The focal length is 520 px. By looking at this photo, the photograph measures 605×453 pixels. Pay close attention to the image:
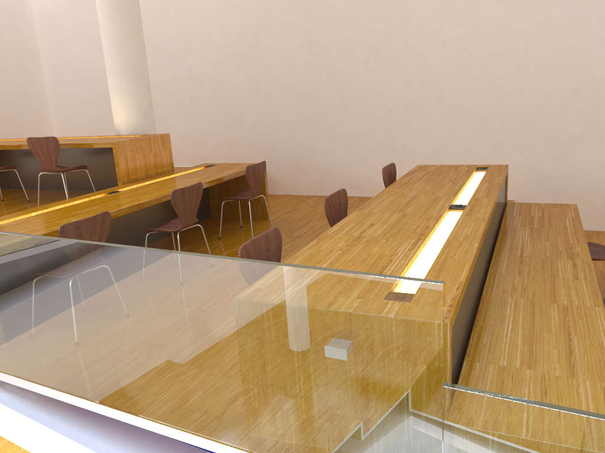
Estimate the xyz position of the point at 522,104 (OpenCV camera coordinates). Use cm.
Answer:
(231, -128, 551)

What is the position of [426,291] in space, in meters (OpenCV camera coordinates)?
(0.35, 0.18, 1.48)

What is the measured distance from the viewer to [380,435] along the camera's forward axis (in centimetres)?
168

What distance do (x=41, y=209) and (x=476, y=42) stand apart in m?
4.50

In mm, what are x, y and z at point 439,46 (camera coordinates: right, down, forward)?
(1487, -1956, 5696)

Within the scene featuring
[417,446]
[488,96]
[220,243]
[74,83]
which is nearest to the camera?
[417,446]

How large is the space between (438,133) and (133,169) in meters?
3.33

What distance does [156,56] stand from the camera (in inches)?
283

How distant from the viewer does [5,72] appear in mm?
7517

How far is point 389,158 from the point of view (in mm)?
6234

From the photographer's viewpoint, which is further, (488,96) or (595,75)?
(488,96)

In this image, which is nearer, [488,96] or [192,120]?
[488,96]

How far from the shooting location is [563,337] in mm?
2094

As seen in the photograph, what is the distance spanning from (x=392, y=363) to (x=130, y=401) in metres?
1.26

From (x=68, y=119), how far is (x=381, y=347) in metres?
7.85

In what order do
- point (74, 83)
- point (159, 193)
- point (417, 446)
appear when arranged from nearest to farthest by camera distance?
point (417, 446) → point (159, 193) → point (74, 83)

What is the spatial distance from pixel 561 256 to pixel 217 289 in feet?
7.05

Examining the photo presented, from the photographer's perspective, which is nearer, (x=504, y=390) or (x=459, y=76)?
(x=504, y=390)

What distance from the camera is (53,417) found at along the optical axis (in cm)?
261

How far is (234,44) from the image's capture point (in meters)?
6.66

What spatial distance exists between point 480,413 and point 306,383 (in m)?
0.57

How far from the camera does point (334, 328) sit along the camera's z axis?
5.44 feet

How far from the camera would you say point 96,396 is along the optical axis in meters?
2.36
